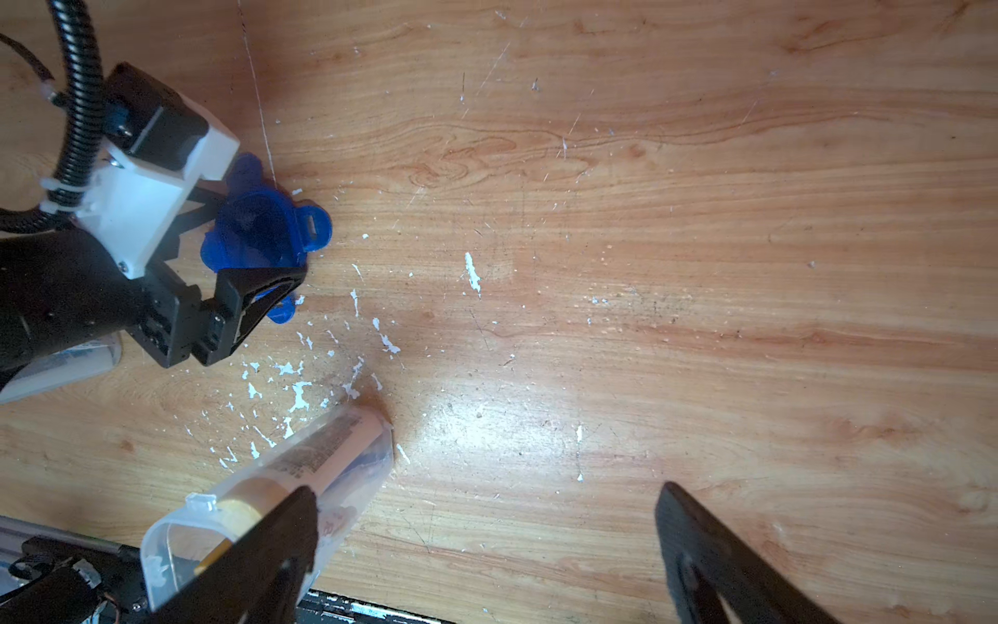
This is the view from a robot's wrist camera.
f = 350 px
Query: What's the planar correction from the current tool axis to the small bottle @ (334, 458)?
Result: 10.5 cm left and 10.5 cm down
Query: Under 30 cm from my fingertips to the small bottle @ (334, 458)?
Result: yep
